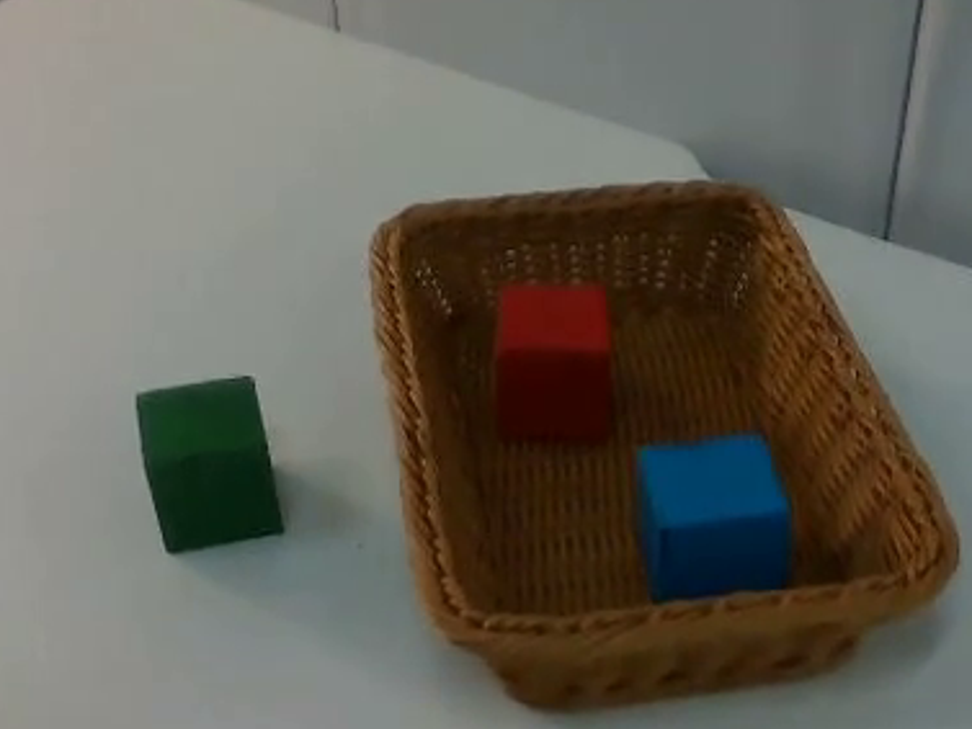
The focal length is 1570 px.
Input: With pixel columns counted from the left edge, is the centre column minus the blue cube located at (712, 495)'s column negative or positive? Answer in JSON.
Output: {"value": "negative"}
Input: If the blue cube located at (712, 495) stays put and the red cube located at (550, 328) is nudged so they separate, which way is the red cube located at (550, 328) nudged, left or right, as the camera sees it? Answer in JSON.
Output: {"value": "left"}
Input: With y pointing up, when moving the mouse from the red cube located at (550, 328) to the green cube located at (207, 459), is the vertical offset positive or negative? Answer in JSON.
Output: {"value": "negative"}
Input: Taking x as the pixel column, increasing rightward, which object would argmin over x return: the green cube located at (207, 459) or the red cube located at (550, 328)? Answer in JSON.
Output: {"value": "the green cube"}
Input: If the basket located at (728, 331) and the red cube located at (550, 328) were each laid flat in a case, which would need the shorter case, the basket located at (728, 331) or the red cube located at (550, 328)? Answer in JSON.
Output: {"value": "the red cube"}
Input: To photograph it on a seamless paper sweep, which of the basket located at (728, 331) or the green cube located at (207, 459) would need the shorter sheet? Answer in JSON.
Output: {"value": "the green cube"}
